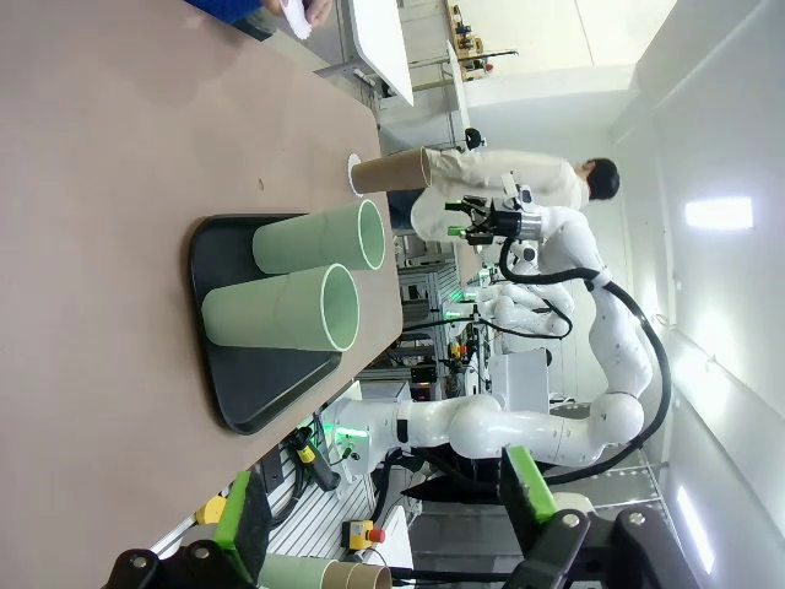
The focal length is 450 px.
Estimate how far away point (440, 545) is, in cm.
307.8
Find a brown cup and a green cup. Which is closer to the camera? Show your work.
Brown cup: at (405, 171), depth ≈ 88.7 cm
Green cup: at (307, 309), depth ≈ 41.1 cm
Compare the depths: 41.1 < 88.7
Closer: green cup
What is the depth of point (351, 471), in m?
1.044
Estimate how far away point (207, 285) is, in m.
0.479
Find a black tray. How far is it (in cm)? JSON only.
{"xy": [254, 383], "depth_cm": 55.9}
